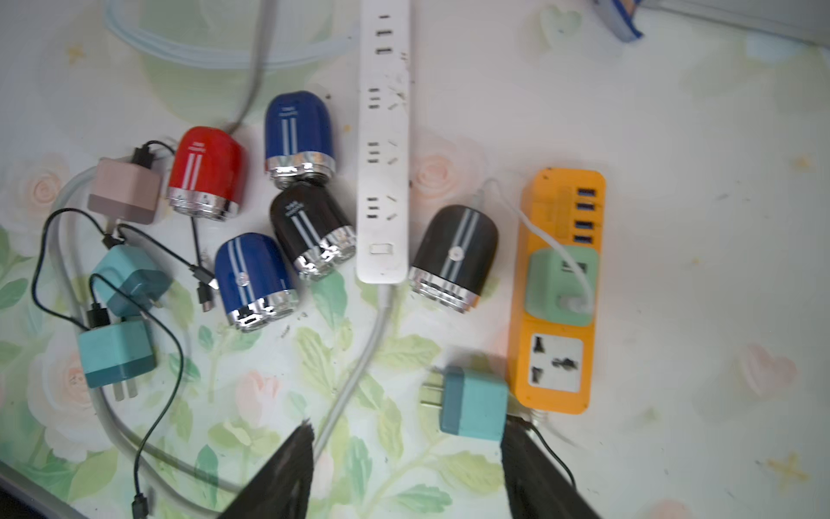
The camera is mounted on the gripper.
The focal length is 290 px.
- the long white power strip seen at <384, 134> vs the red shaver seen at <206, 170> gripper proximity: long white power strip
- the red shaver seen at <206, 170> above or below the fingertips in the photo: above
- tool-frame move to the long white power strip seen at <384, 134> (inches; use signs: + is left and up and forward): [+0.8, +3.0, +7.3]
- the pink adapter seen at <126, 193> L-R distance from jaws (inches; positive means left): +9.7
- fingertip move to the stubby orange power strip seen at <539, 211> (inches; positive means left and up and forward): [-3.6, +1.2, +5.6]
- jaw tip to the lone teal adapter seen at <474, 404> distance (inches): 5.0
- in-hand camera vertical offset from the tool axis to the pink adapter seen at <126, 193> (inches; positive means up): +1.3
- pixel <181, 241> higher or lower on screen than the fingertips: higher
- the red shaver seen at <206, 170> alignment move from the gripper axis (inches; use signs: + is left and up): [+6.5, +2.0]
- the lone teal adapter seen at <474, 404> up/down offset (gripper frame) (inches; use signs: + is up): -3.3
